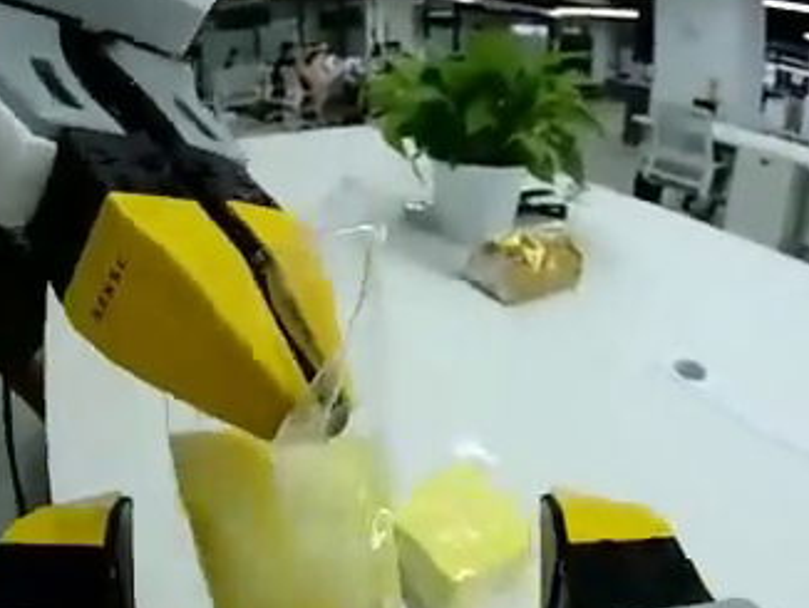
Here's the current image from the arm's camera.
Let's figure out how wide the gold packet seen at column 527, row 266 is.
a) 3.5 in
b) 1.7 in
a) 3.5 in
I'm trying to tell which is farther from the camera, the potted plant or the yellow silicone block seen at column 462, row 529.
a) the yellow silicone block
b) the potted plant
b) the potted plant
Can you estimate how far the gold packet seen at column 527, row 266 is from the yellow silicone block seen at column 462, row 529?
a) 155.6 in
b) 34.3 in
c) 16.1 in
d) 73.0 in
c) 16.1 in
